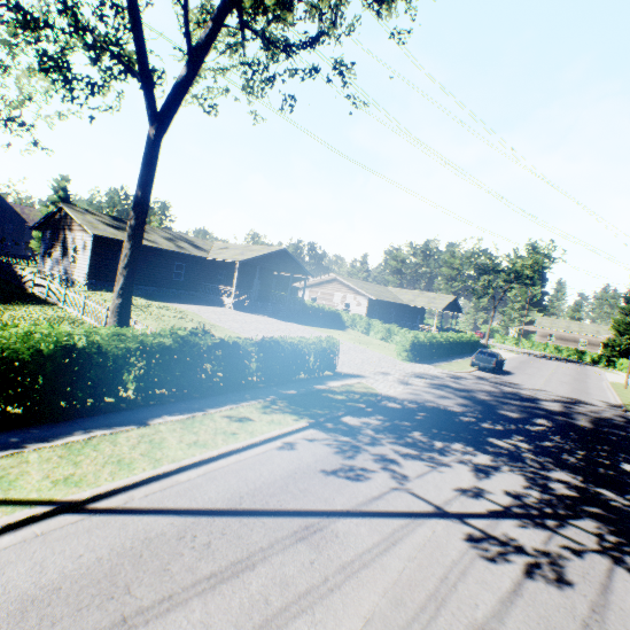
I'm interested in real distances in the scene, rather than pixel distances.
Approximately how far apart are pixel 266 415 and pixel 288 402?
5.83ft

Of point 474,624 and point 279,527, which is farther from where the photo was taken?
point 279,527

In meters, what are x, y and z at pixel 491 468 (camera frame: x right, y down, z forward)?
(4.85, 4.22, 10.31)

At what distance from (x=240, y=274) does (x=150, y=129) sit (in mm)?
27858

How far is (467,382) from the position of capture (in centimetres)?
2302

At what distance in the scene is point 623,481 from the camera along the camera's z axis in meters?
11.0

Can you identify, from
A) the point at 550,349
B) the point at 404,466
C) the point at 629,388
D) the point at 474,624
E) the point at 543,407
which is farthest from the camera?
the point at 550,349

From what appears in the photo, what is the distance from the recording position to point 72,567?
4.80 metres

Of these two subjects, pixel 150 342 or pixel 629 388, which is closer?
pixel 150 342

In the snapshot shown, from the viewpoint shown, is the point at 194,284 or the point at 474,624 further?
the point at 194,284

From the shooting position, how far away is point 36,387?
850cm

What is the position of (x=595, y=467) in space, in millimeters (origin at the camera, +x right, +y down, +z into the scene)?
(8724, 4752, 11744)

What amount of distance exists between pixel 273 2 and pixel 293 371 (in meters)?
14.0

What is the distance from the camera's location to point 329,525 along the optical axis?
21.6ft

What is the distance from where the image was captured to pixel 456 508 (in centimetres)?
787

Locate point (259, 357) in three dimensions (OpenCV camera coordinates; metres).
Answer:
(-2.15, 1.64, 14.28)

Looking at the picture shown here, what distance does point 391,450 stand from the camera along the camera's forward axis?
10410 millimetres

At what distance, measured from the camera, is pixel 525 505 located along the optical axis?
854cm

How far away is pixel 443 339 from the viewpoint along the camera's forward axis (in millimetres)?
33101

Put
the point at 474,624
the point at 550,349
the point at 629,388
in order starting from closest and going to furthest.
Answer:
1. the point at 474,624
2. the point at 629,388
3. the point at 550,349

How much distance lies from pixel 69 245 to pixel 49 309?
45.2 ft

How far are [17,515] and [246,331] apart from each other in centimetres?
1944

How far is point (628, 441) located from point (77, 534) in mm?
19418
